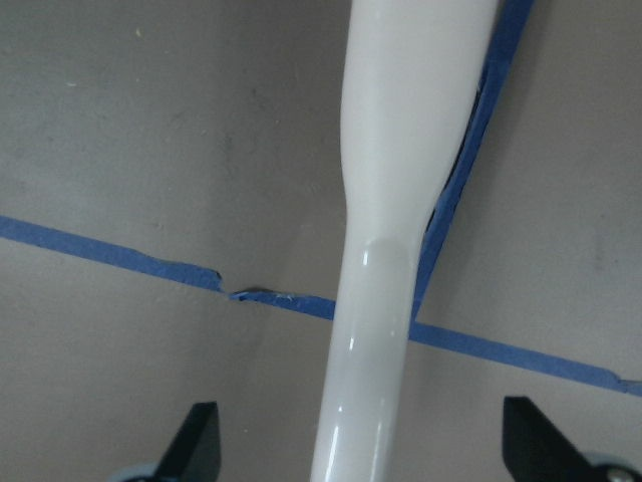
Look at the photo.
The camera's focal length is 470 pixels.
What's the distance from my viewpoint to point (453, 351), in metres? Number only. 0.215
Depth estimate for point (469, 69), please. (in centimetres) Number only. 12.6
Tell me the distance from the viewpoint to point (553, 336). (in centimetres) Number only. 21.1
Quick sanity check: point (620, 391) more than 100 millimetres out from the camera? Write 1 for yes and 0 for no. 1
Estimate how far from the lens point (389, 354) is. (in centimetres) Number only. 13.8
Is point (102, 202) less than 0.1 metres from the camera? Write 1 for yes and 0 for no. 0
